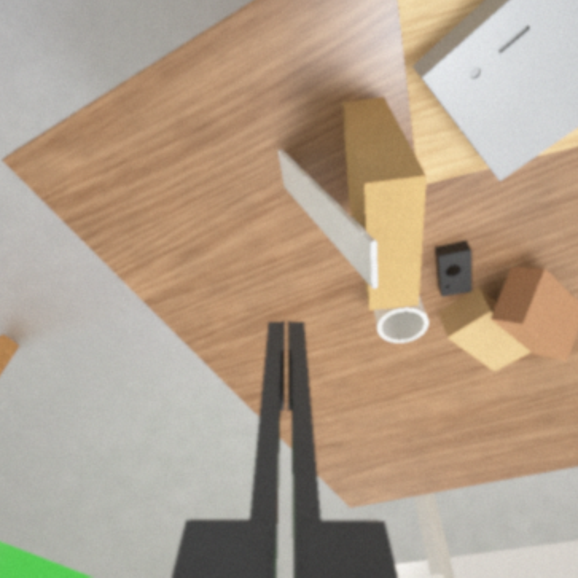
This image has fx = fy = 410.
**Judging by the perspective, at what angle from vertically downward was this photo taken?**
42 degrees

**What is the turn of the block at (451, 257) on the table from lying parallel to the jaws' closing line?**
74 degrees

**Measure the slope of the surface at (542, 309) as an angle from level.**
45 degrees

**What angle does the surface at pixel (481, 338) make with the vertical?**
90 degrees

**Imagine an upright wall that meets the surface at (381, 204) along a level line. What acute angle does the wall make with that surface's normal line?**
0 degrees

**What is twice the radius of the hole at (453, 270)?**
20 mm

